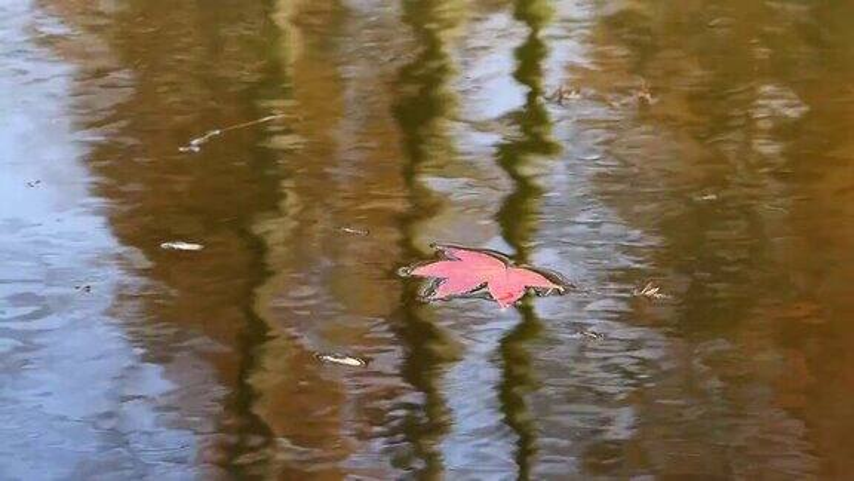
Give the depth of the debris on water seen at (482, 276) relative to the camera. Use metres.
1.32 m
What's the distance from my viewpoint to the small twig on water seen at (221, 131) in metres?
1.53 m
How long does the debris on water seen at (482, 276) measure from end to end in metres?
0.11 m
